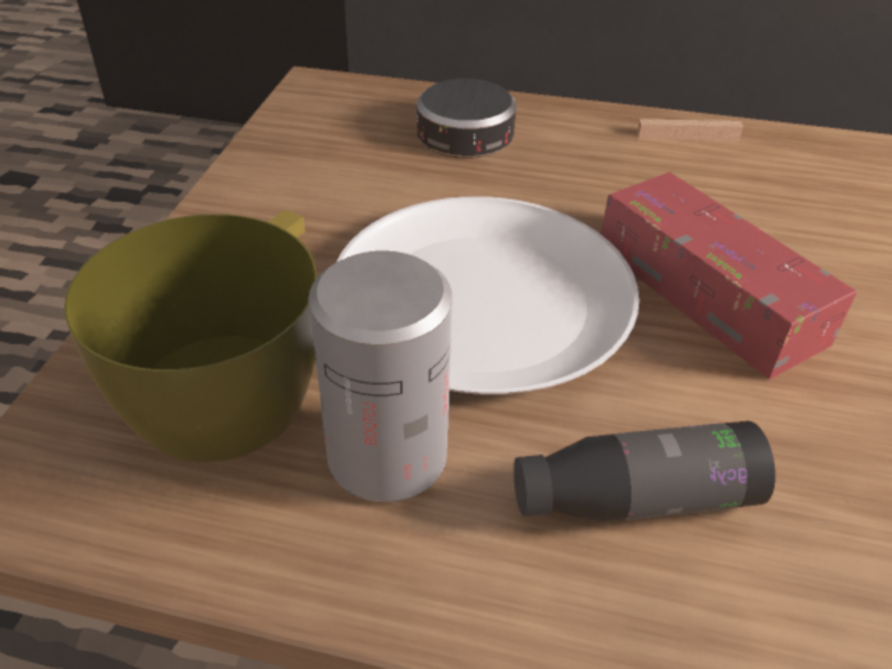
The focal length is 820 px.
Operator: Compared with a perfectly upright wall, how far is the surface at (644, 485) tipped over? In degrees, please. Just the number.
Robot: 39
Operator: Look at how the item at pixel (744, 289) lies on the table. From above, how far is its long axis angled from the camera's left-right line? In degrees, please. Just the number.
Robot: 57
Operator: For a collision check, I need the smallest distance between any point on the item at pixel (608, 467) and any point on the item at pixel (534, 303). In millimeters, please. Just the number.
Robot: 50
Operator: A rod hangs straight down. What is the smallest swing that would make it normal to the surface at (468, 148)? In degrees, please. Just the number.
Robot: 90
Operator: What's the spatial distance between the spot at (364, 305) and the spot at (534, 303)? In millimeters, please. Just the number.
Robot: 212
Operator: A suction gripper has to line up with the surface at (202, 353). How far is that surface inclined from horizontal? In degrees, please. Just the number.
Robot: 0
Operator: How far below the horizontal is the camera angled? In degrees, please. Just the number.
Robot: 43
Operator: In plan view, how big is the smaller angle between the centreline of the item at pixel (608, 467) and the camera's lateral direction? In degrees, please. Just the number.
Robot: 9
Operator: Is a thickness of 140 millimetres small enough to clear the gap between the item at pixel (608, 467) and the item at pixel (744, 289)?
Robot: No.
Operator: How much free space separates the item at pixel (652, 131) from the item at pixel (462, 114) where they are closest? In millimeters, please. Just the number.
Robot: 109
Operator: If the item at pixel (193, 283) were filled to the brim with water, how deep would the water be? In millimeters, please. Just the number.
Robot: 83
